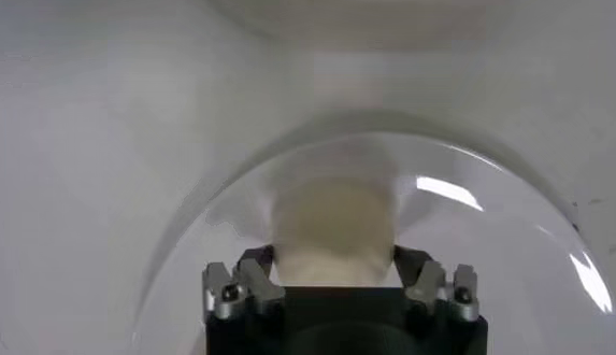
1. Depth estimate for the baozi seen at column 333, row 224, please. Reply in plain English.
The baozi seen at column 333, row 224 lies at roughly 24.3 cm from the camera.
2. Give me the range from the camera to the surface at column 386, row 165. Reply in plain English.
The scene depth at the surface at column 386, row 165 is 22.9 cm.
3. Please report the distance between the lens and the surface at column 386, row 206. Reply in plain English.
The scene depth at the surface at column 386, row 206 is 23.6 cm.
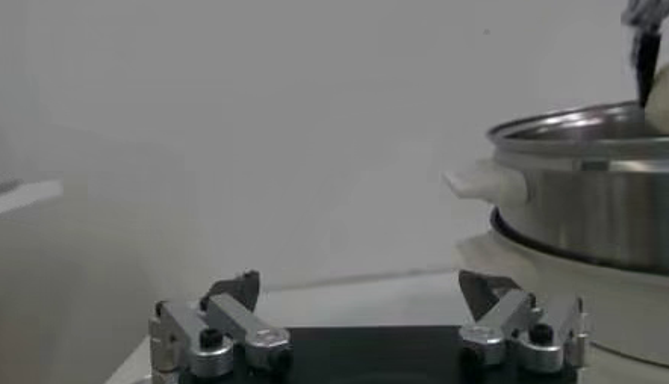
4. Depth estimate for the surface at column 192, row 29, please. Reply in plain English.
The surface at column 192, row 29 lies at roughly 66.7 cm from the camera.
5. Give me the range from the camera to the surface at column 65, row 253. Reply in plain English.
The scene depth at the surface at column 65, row 253 is 74.8 cm.
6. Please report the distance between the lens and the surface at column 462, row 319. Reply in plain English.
The scene depth at the surface at column 462, row 319 is 57.0 cm.
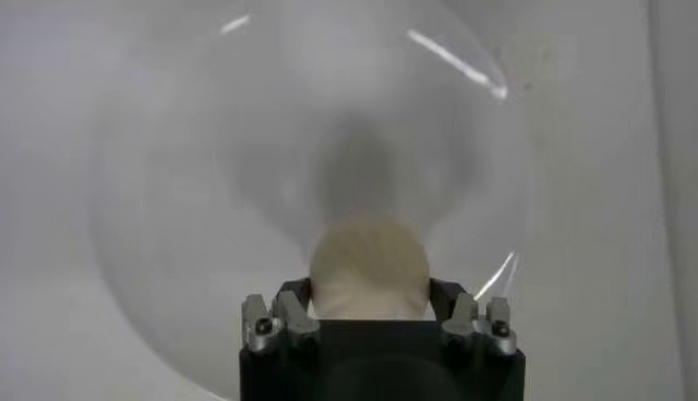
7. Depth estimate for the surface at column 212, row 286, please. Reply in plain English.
The surface at column 212, row 286 lies at roughly 25.5 cm from the camera.
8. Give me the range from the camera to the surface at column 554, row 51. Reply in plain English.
The scene depth at the surface at column 554, row 51 is 29.3 cm.
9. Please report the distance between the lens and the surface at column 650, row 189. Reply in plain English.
The scene depth at the surface at column 650, row 189 is 30.0 cm.
